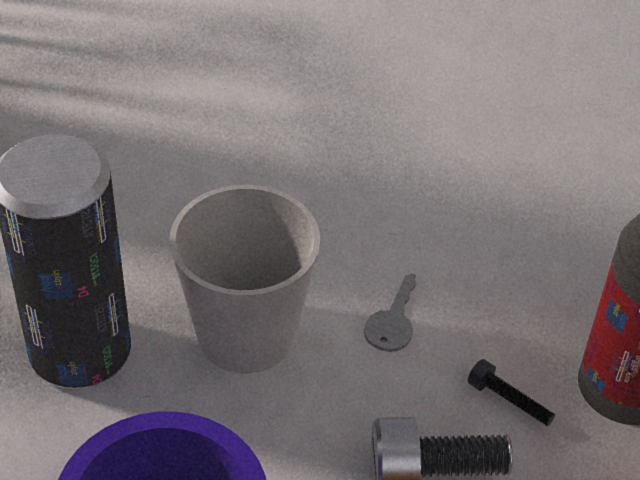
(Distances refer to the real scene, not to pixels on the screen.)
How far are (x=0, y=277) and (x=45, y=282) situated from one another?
0.12 metres

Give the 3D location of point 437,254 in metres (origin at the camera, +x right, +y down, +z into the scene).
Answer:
(0.067, 0.008, 0.729)

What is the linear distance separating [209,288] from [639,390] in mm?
217

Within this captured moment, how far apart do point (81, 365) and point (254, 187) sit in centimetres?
12.4

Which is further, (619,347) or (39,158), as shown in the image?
(619,347)

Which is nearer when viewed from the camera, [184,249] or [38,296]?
[38,296]

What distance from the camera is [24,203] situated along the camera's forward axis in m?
0.56

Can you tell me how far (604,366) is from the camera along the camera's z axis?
0.64 m

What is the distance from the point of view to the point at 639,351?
612 millimetres

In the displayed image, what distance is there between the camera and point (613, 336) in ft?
2.03

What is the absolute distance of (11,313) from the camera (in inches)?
27.14

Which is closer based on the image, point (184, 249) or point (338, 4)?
point (184, 249)

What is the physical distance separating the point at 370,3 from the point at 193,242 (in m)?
0.30

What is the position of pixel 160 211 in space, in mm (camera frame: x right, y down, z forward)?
(-92, -16, 744)

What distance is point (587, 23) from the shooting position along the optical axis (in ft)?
2.88

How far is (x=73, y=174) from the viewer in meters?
0.57

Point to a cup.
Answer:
(245,257)

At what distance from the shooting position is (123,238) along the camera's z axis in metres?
0.73
